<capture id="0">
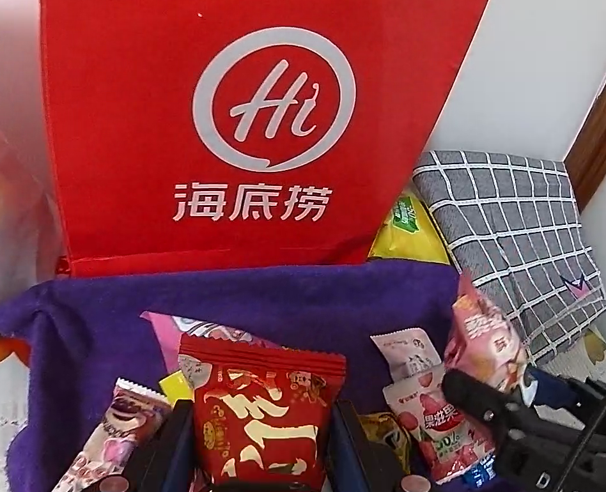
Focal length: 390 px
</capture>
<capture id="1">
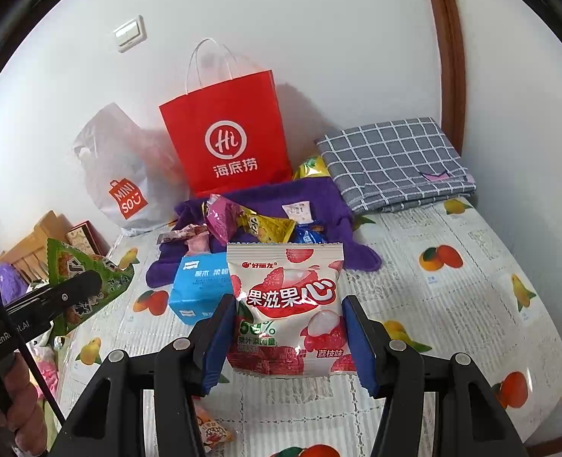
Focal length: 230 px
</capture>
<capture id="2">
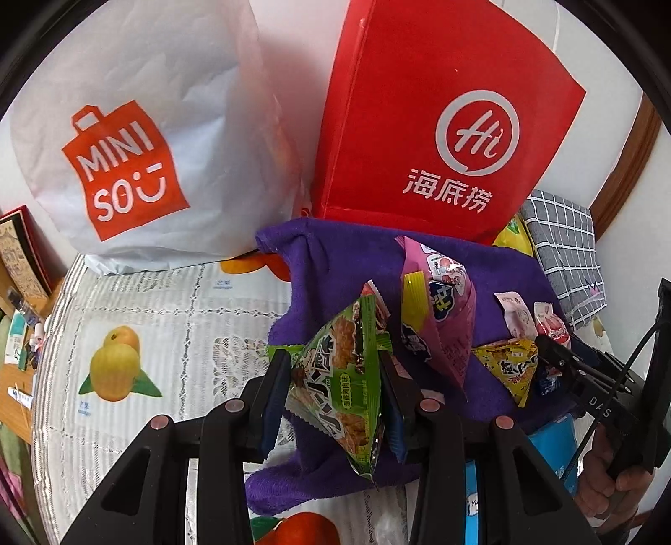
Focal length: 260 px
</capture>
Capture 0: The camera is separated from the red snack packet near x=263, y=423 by 9.4 centimetres.
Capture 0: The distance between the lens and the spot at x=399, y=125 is 22.5 centimetres.
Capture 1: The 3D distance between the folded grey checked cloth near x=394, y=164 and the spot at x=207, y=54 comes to 49.2 centimetres.
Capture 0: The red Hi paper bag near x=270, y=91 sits 18.0 centimetres from the camera.
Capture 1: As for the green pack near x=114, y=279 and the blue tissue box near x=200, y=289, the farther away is the blue tissue box.
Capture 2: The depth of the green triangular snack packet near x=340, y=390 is 9.4 centimetres.
